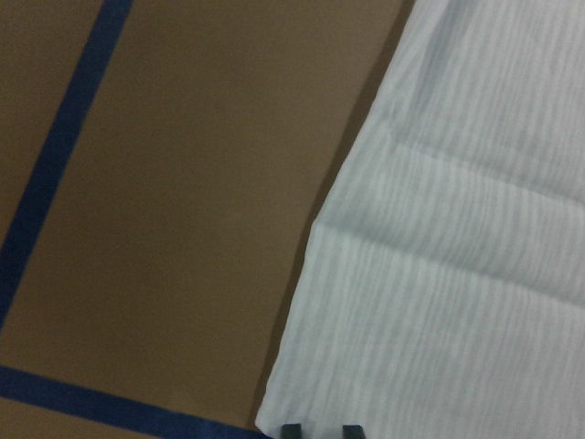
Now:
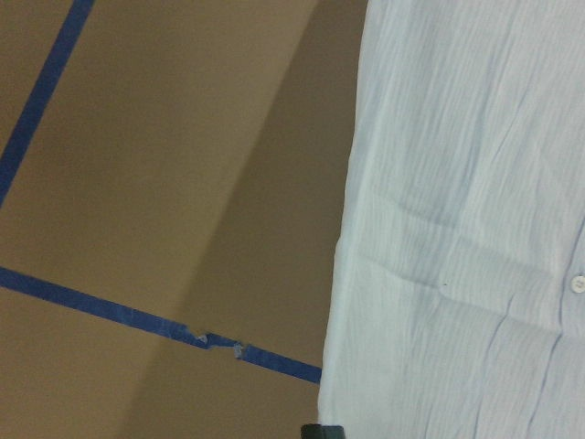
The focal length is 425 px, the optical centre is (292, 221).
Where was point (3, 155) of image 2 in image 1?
[21, 214]
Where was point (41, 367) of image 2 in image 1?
out of view
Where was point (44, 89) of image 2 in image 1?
[81, 101]
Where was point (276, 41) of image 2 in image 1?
out of view
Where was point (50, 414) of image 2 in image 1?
out of view
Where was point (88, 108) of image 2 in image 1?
[150, 125]
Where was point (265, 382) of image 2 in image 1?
out of view
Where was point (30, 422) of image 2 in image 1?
out of view
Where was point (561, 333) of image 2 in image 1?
out of view
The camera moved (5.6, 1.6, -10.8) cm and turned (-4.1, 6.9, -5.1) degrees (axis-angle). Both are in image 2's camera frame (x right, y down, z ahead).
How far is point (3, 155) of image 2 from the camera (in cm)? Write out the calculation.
Same point in image 1: (21, 214)
Lens distortion: small
Corrected for the turn = (21, 214) rotated by (4.1, -6.9, 5.1) degrees = (-56, 153)
Disparity in x = -56 - 3 = -59 px
Pixels from centre = -56 - 292 = -348 px
Depth = (focal length × move right - pixels from centre × move ahead) / disparity = (425 × 5.6 - (-348) × (-10.8)) / (-59) = (2380 - 3758.4) / (-59) = -1378.4 / (-59) = 23.4 cm
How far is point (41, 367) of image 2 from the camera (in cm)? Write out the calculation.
Same point in image 1: out of view, so can't triangulate
Depth by eye ≈ 24.6 cm
